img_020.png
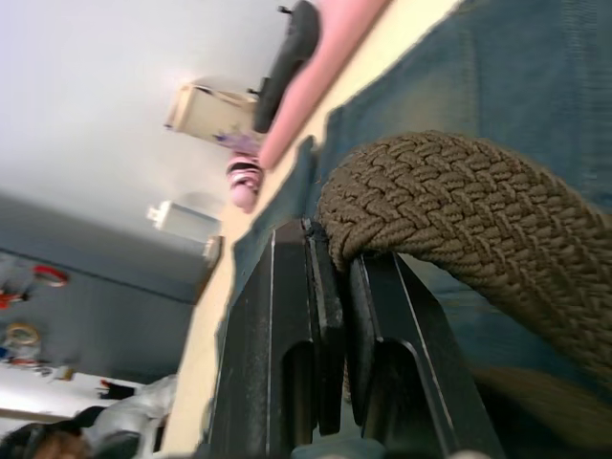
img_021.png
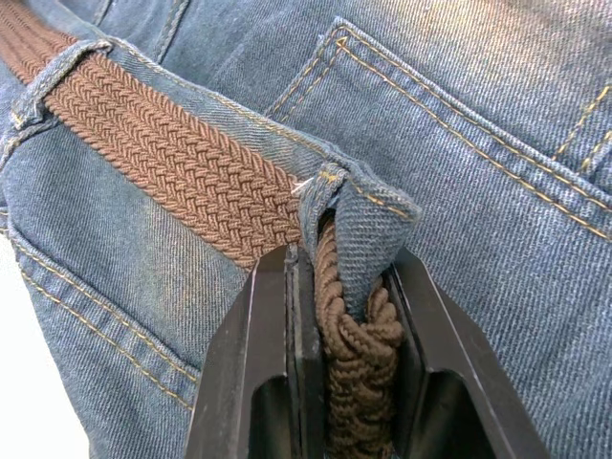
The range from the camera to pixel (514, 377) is 81 mm.
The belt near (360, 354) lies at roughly 60 mm from the camera.
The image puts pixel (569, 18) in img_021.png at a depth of 102 mm.
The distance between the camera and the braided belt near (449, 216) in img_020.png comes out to 70 mm.
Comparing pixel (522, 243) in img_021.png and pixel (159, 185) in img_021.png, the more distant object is pixel (159, 185) in img_021.png.
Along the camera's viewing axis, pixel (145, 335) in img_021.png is 105 mm out.
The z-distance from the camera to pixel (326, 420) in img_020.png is 64 mm.
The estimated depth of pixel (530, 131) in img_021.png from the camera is 96 mm.
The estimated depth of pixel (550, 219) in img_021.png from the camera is 89 mm.
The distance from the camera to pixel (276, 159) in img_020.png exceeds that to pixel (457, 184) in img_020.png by 560 mm.
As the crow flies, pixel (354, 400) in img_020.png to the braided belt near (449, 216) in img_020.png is 38 mm.
